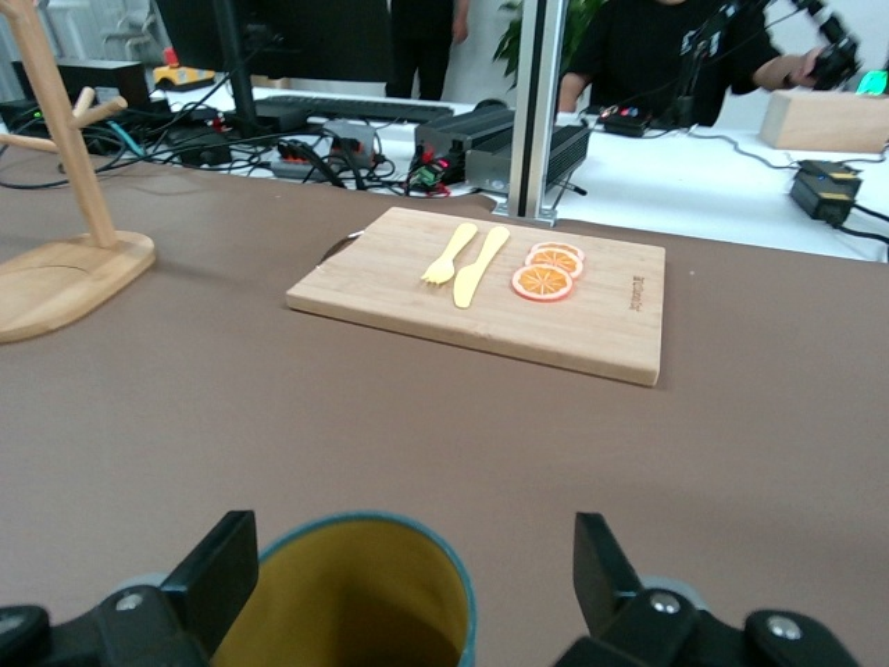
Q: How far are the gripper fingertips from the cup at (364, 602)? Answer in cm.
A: Around 4.9 cm.
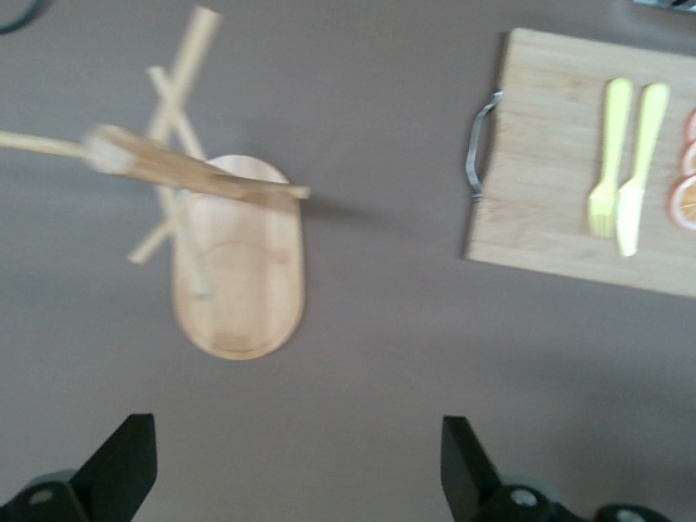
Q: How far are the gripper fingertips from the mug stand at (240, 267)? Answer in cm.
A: Around 36.9 cm.
